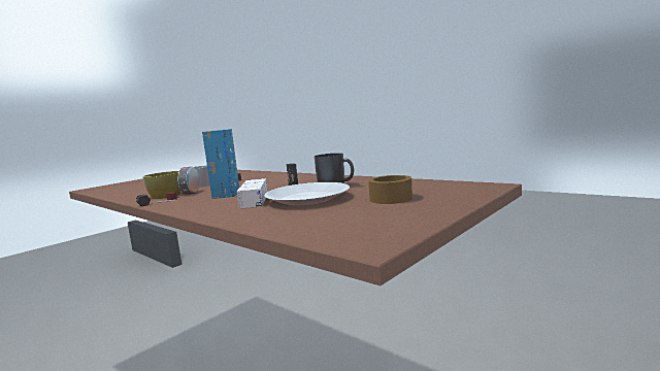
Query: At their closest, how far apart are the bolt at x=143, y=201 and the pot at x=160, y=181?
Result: 4.1 cm.
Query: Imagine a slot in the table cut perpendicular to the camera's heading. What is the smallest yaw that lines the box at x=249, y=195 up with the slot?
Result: 86°.
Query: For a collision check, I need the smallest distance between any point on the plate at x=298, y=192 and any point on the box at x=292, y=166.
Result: 2.8 cm.
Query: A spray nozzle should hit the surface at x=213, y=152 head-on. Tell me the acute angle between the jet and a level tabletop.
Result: 0°.
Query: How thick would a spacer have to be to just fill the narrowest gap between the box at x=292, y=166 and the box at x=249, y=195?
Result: 6.3 cm.
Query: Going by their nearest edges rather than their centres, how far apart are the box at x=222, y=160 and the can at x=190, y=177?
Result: 7.9 cm.
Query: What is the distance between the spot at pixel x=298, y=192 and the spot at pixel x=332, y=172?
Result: 11.0 cm.
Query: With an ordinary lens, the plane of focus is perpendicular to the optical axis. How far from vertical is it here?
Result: 10°.
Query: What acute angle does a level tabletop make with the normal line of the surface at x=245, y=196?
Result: 1°.
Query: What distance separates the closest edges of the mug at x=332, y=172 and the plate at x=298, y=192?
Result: 1.2 cm.
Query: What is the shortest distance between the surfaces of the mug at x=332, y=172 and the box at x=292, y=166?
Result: 5.2 cm.
